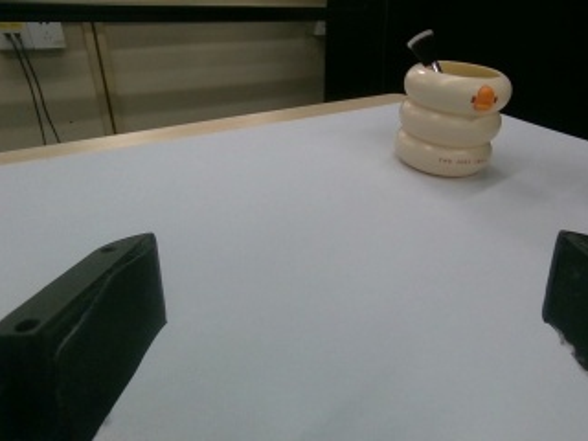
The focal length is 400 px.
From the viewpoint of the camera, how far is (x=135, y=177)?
368 millimetres

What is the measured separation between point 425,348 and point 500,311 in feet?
0.208

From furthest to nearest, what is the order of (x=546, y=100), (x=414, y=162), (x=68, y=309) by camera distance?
(x=546, y=100)
(x=414, y=162)
(x=68, y=309)

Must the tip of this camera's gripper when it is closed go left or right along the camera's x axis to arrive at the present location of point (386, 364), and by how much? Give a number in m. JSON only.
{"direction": "right", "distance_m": 0.033}

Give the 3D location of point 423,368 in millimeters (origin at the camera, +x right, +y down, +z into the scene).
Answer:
(67, 77, 202)

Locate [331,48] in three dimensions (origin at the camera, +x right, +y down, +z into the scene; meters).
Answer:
(0.138, -0.622, 1.430)

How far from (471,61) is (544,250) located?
1065mm

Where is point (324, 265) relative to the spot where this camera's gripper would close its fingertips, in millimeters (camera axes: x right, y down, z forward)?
(5, 24, 159)

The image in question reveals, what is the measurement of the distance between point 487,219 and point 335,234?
0.454ft

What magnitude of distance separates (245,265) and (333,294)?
0.063m

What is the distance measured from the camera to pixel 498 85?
354 millimetres

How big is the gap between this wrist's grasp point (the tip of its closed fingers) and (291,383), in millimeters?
110

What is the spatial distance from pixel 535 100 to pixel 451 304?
101.4 centimetres

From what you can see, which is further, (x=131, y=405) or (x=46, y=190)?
(x=46, y=190)

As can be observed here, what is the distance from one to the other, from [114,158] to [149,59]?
1.188 m

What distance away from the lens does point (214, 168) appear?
15.42 inches

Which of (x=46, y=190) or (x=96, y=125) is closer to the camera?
(x=46, y=190)

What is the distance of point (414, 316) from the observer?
23.3 cm

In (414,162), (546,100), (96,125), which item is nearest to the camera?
(414,162)

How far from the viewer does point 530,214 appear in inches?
13.59

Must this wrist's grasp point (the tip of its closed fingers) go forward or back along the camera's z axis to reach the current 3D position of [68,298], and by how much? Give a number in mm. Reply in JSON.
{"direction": "back", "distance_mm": 47}

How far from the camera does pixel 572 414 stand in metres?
0.183

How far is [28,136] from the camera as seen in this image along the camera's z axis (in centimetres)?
129.9

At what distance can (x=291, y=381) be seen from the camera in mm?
194

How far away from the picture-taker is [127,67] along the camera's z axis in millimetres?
1389

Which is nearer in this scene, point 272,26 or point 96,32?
point 96,32

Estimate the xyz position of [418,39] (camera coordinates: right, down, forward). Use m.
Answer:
(0.122, -0.178, 0.383)
